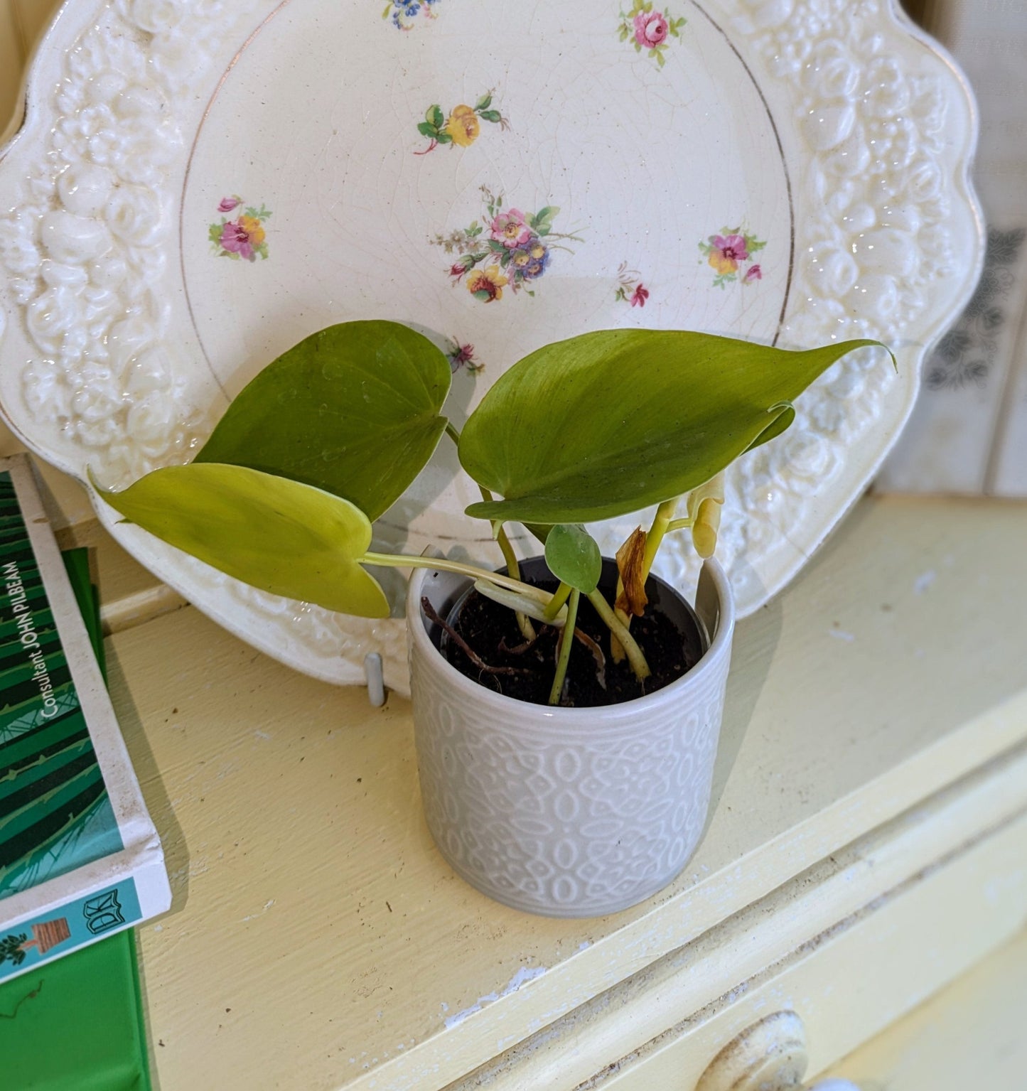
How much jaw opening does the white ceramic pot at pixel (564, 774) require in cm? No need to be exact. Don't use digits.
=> nine centimetres
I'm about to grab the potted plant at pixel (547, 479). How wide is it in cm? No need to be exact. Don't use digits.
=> sixteen centimetres
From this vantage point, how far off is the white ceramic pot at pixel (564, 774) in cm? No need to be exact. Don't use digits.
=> forty centimetres
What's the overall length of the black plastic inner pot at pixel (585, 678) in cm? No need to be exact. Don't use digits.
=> eight centimetres
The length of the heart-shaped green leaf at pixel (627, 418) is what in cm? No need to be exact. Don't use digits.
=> eleven centimetres
